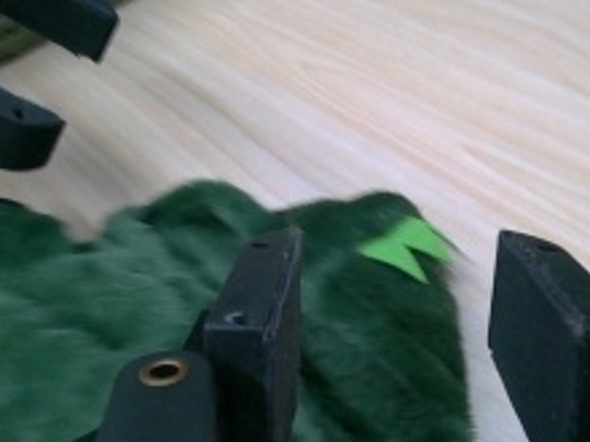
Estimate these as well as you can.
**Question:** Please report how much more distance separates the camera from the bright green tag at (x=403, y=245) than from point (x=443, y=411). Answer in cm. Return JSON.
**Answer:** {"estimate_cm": 2.4}

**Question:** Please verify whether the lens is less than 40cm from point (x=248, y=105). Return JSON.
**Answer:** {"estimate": true}

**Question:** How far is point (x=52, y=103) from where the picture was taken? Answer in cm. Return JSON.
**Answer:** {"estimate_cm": 30.9}

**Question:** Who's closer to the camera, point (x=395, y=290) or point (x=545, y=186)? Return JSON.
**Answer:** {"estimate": "point (x=395, y=290)"}

